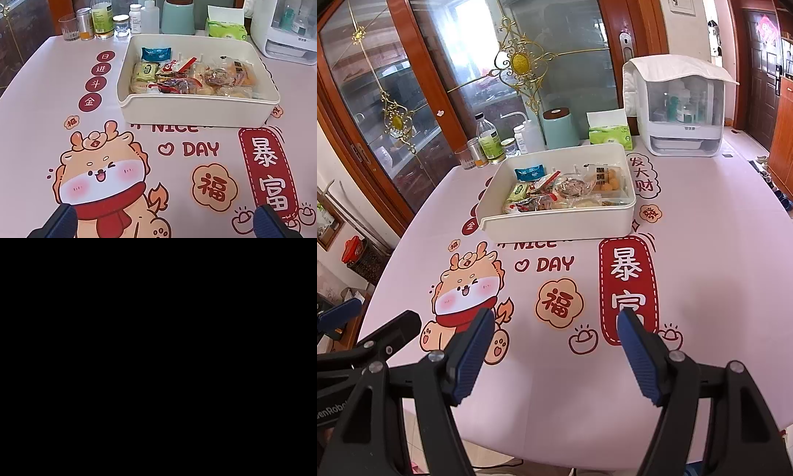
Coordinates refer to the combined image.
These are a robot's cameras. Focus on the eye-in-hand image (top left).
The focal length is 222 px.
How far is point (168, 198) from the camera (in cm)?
35.3
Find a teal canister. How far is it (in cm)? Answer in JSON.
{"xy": [178, 15], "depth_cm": 60.2}
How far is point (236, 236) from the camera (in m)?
0.313
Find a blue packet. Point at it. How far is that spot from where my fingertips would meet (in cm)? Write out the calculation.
Where the fingertips would meet: at (162, 202), depth ~ 13.1 cm
Blue packet: at (156, 54), depth ~ 53.0 cm
Forward = object depth - fingertip depth = 53.0 - 13.1 = 39.9 cm
Right of the fingertips ~ -1.6 cm
Down from the fingertips ~ -26.3 cm
Distance = sqrt(forward**2 + right**2 + down**2) = sqrt(39.9**2 + (-1.6)**2 + (-26.3)**2) = 47.8 cm
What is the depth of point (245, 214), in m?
0.334
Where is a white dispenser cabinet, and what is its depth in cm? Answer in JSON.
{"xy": [293, 15], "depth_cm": 50.2}
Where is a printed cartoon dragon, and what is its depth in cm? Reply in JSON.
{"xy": [106, 185], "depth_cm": 36.4}
